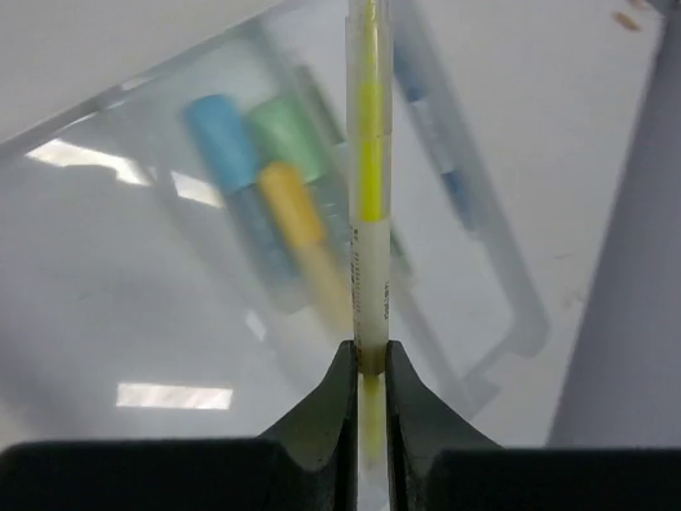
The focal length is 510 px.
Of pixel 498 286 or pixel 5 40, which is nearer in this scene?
pixel 5 40

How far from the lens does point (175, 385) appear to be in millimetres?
267

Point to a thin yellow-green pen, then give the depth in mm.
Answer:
[368, 169], 114 mm

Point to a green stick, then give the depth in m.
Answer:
(289, 130), 0.272 m

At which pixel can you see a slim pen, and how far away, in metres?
(439,142), 0.313 metres

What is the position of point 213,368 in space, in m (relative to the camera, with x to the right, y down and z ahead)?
(-0.068, 0.061, 0.274)

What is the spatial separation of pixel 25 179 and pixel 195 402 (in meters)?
0.133

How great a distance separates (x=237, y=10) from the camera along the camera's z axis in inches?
10.33

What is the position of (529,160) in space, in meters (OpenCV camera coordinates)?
(0.137, -0.069, 0.360)

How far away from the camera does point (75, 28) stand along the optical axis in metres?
0.234

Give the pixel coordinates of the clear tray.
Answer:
[513,335]

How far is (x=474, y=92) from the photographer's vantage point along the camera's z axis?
33.2cm

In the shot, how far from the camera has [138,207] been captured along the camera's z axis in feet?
0.822

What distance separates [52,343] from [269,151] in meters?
0.137

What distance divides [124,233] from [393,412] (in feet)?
0.649

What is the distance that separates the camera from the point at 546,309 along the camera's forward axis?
1.263 ft

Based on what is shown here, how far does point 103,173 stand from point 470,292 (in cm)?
23.3

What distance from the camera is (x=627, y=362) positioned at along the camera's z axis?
410mm

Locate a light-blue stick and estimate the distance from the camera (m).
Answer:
(224, 142), 0.253 m

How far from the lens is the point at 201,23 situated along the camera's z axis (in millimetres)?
256

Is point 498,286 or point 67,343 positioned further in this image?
point 498,286

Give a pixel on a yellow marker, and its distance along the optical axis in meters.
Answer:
[298, 213], 0.262 meters

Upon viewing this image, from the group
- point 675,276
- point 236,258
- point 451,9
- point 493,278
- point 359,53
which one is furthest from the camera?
point 675,276
